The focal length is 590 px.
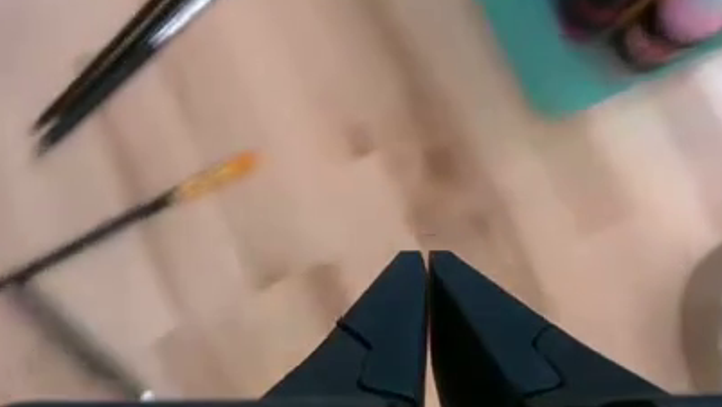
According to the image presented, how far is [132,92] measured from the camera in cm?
31.6

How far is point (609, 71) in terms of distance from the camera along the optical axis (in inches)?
13.73

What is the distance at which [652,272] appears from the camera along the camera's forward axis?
33.6cm

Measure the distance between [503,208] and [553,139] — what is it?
0.054 meters

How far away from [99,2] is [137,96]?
59mm

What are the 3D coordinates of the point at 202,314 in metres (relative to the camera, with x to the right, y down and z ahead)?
(-0.080, 0.056, 0.300)

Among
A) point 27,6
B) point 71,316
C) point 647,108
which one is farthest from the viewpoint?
point 647,108

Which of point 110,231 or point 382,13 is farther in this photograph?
point 382,13

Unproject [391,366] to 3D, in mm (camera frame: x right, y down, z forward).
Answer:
(3, 18, 65)

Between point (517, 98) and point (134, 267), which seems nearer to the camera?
point (134, 267)

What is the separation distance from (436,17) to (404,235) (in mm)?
134

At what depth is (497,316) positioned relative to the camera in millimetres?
78

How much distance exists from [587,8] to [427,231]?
15.6 cm

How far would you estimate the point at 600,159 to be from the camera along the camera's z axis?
34.5cm

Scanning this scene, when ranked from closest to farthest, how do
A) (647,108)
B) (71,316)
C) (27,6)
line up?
(71,316), (27,6), (647,108)

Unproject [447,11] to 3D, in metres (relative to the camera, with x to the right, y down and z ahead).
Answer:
(0.053, -0.117, 0.350)

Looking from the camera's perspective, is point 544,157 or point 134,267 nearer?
point 134,267

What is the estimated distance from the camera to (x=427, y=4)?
1.144 feet

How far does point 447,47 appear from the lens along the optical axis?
0.345 m

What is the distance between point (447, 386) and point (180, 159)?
0.826 ft

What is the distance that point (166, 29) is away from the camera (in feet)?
1.053

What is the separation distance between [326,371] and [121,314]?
26.2cm

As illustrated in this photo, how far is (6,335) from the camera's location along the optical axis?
0.287 metres
